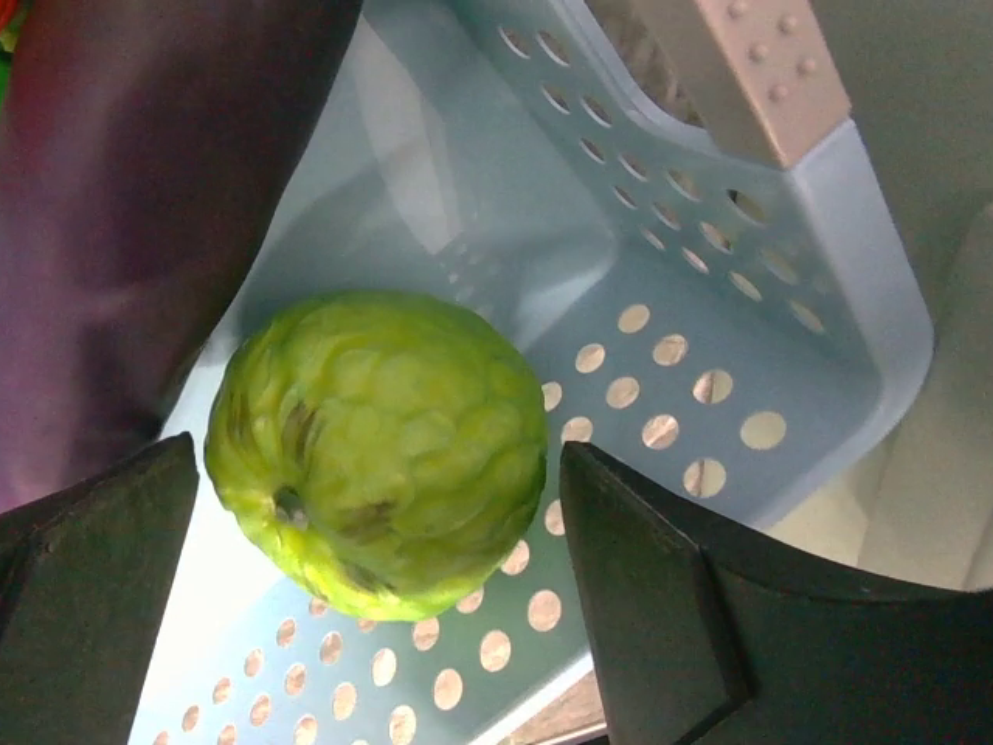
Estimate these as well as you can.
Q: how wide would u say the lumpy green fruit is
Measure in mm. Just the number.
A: 64
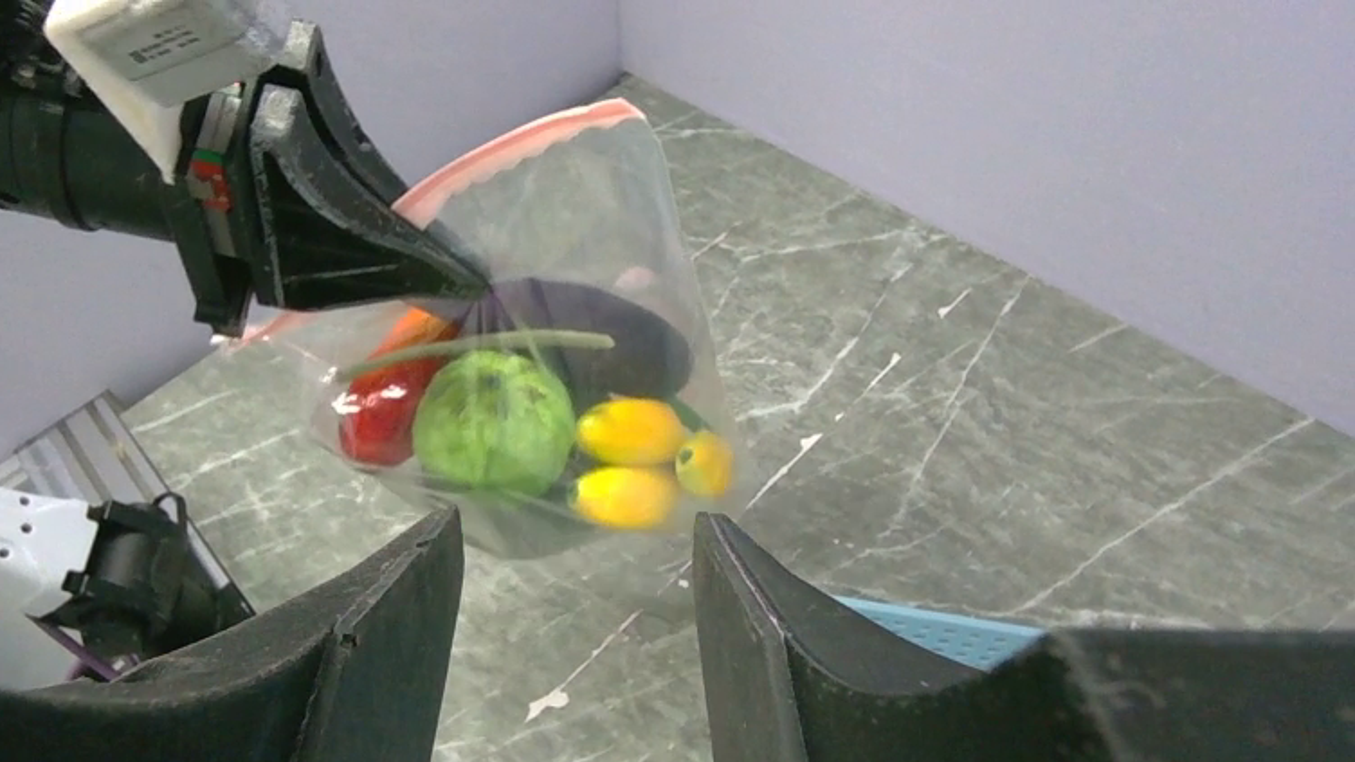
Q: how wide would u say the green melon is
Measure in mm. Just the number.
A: 72
